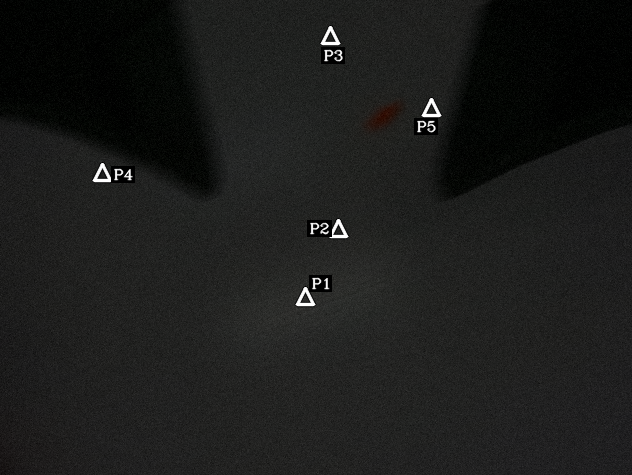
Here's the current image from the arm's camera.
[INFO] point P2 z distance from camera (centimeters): 34.3
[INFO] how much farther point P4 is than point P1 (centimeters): 9.3
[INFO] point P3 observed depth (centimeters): 36.3
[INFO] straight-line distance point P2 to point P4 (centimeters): 28.8
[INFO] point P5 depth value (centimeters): 32.7
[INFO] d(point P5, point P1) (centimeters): 19.6
